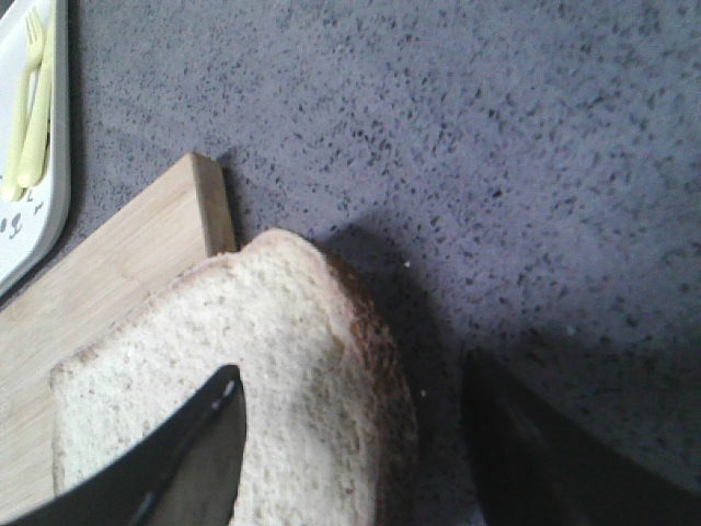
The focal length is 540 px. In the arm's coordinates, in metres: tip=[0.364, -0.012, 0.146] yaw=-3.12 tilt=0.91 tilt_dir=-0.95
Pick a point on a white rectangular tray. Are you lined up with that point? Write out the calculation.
White rectangular tray: at (25, 219)
Spot straight below the gripper: (397, 402)
Gap right in the image: about -0.283 m
Gap up in the image: about 0.130 m
Image right, in the arm's axes = (cos(yaw), sin(yaw)) = (cos(-3.12), sin(-3.12)) = (-1.000, -0.022)
Image up, in the arm's axes = (-sin(yaw), cos(yaw)) = (0.022, -1.000)
Move = gap right * image right + gap up * image up = -0.283 * (-1.000, -0.022) + 0.130 * (0.022, -1.000) = (0.286, -0.124) m
Goal = tip + move = (0.364, -0.012) + (0.286, -0.124) = (0.650, -0.136) m
Distance to move = sqrt(0.286^2 + (-0.124)^2) = 0.312 m
Lined up (within 0.02 m)? 0.312 >= 0.02, so no
